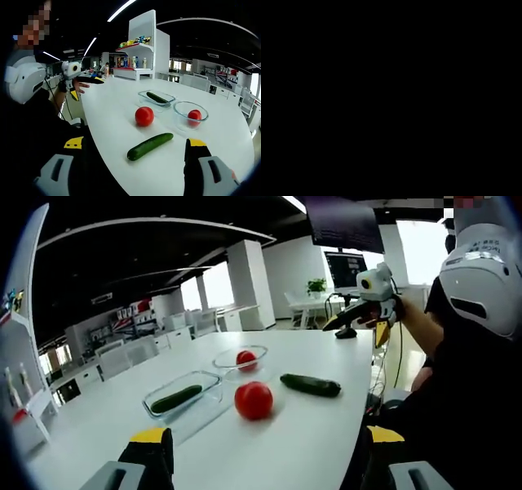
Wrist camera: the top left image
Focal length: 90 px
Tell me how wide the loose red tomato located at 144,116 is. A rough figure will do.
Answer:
Roughly 69 millimeters.
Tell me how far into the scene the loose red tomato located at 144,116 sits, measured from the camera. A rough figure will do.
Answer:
Roughly 297 millimeters.
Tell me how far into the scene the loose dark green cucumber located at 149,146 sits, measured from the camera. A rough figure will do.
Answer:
Roughly 198 millimeters.
